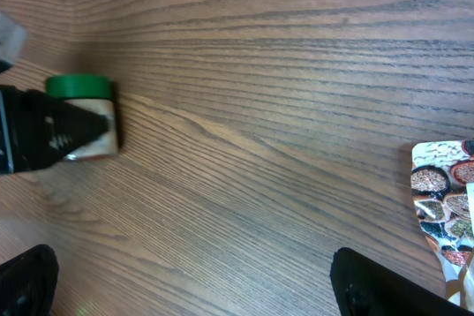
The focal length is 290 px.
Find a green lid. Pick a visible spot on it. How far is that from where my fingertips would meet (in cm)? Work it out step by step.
Where the fingertips would meet: pixel (195, 261), depth ~ 9.5 cm
Green lid: pixel (68, 86), depth ~ 28.7 cm
Ahead = object depth - fingertip depth = 28.7 - 9.5 = 19.2 cm
Right of the fingertips ~ -12.8 cm
Down from the fingertips ~ -10.5 cm
Straight-line distance = sqrt(ahead**2 + right**2 + down**2) = sqrt(19.2**2 + (-12.8)**2 + (-10.5)**2) = 25.4 cm
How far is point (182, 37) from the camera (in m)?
0.277
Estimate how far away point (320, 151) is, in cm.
22.4
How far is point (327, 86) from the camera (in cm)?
21.7
